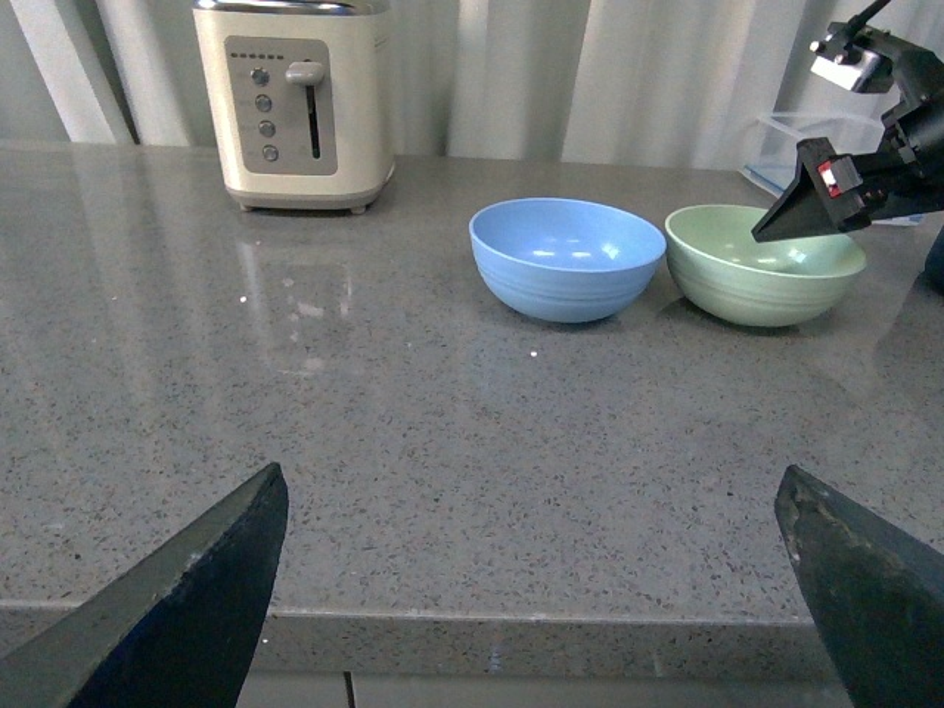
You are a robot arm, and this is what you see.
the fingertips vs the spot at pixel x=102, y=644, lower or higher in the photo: higher
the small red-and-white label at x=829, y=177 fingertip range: 37.1 centimetres
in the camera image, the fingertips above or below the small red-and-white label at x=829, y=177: below
